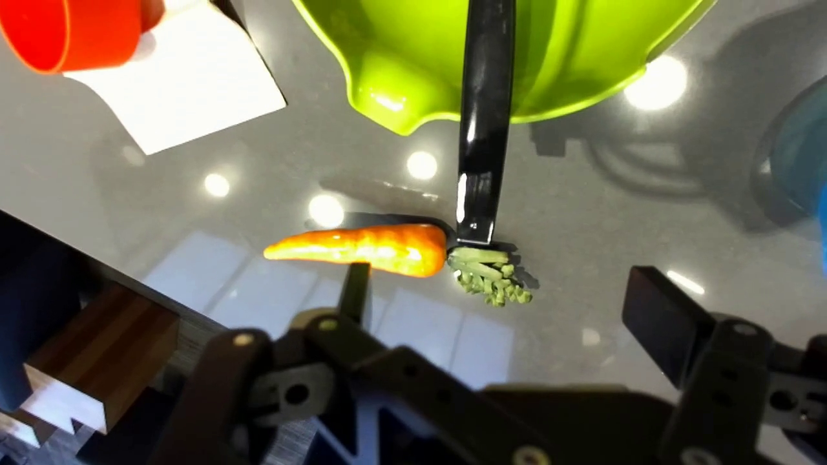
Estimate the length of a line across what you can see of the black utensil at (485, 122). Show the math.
Actual size: about 2.0 cm
Edges: (461, 121), (508, 124)
Size in pixels = sqrt((508 - 461)^2 + (124 - 121)^2) = 47 px
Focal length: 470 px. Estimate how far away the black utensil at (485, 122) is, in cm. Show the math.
Depth = focal length * actual size / size in pixels = 470 * 2.0 / 47 = 20.0 cm
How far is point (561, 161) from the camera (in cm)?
31.4
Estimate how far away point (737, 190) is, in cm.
29.3
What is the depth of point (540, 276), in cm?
38.0
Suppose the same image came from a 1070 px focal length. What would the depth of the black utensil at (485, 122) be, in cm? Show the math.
Depth = focal length * actual size / size in pixels = 1070 * 2.0 / 47 = 45.5 cm
